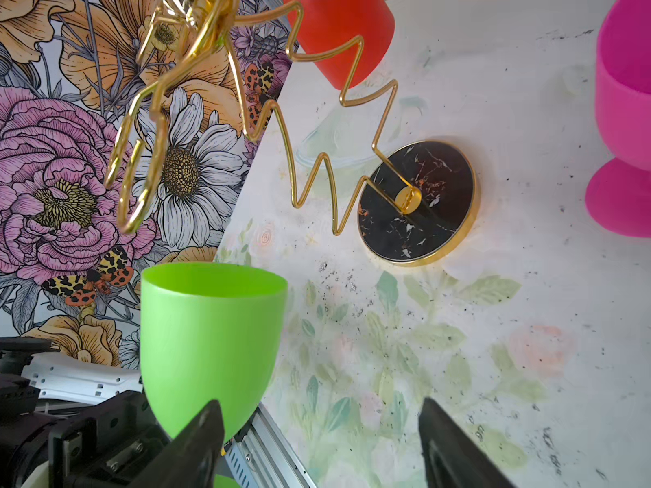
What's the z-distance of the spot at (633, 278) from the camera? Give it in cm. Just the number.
22.5
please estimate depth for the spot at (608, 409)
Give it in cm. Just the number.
21.2
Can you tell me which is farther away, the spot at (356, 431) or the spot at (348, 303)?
spot at (348, 303)
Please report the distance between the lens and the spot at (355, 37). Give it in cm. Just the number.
23.7
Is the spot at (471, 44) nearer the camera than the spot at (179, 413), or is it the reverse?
spot at (179, 413)
